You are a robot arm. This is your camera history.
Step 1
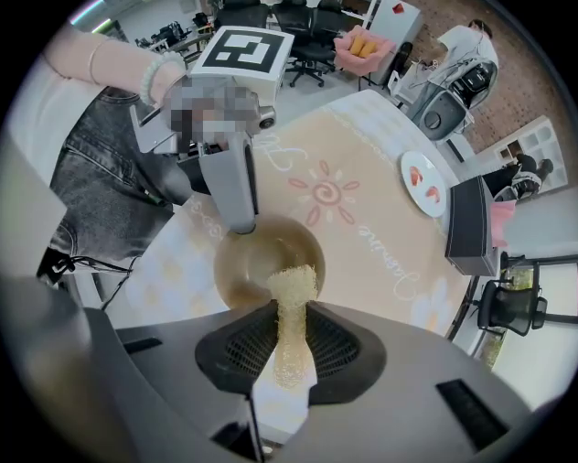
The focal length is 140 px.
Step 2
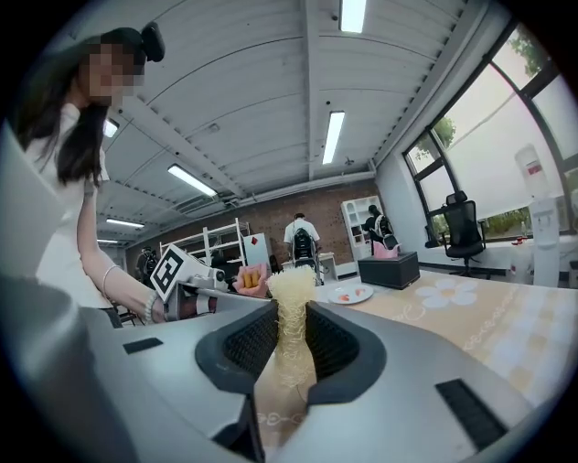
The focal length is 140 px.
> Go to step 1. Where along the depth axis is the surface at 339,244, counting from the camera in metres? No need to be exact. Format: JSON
{"answer_m": 0.20}
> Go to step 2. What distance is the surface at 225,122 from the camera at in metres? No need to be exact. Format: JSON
{"answer_m": 1.63}
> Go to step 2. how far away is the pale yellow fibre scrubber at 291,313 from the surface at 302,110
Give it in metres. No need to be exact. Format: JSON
{"answer_m": 2.49}
